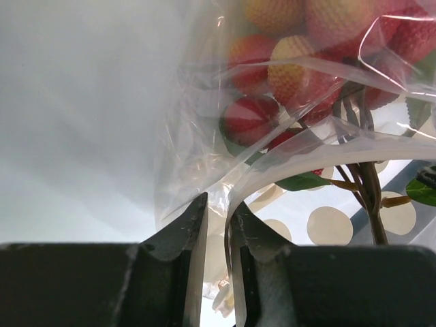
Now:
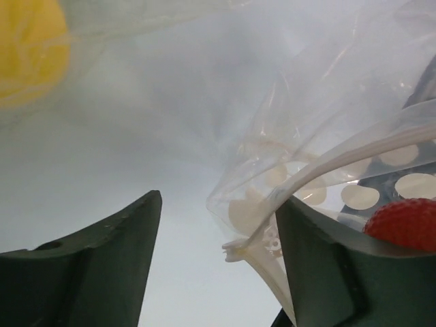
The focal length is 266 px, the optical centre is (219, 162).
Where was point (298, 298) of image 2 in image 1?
on the gripper
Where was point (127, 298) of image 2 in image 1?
on the gripper
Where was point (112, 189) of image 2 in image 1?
[134, 88]
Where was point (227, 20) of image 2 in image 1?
out of view
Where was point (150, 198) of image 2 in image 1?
on the gripper
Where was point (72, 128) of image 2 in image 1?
out of view
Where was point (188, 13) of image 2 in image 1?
out of view
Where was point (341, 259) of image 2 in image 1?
on the gripper
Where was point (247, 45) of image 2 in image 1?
out of view
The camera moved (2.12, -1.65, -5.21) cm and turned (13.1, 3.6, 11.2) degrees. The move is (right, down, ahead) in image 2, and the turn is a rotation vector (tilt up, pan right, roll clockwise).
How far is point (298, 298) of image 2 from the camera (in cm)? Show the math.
Same point in image 1: it moves with the camera, so can't triangulate
Depth by eye ≈ 10.9 cm
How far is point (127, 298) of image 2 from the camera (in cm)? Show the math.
Same point in image 1: it moves with the camera, so can't triangulate
Depth by eye ≈ 9.8 cm
